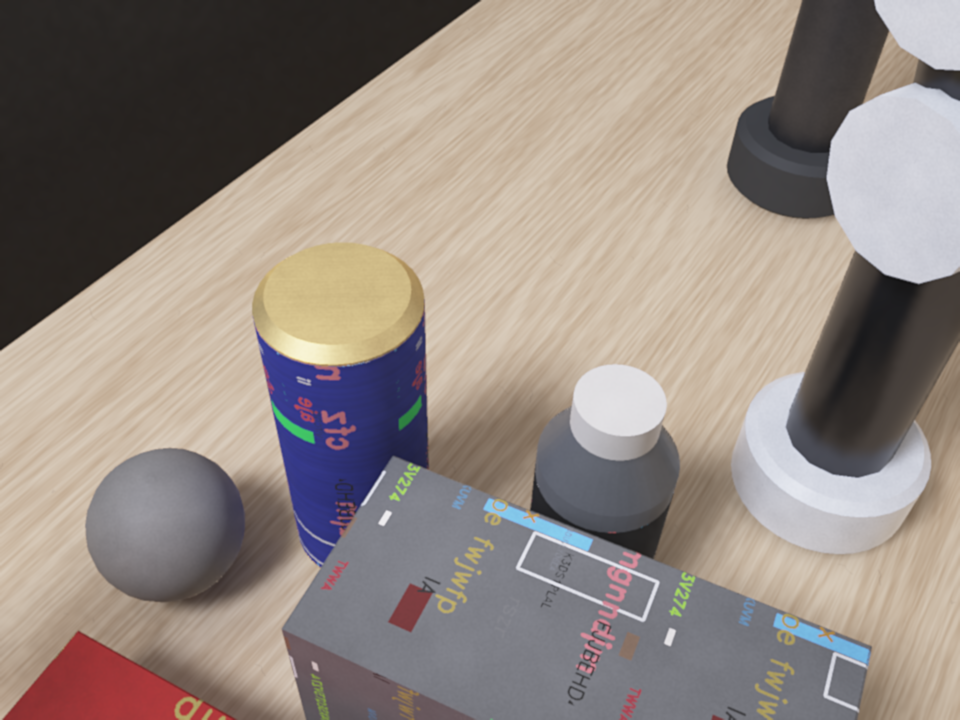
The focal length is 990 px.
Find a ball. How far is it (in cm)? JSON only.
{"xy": [165, 525], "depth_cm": 34.1}
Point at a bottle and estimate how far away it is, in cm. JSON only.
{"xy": [609, 460], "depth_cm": 32.0}
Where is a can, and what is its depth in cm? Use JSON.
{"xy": [342, 378], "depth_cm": 29.2}
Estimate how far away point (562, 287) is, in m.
0.498
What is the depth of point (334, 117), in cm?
59.1
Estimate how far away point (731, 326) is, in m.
0.483
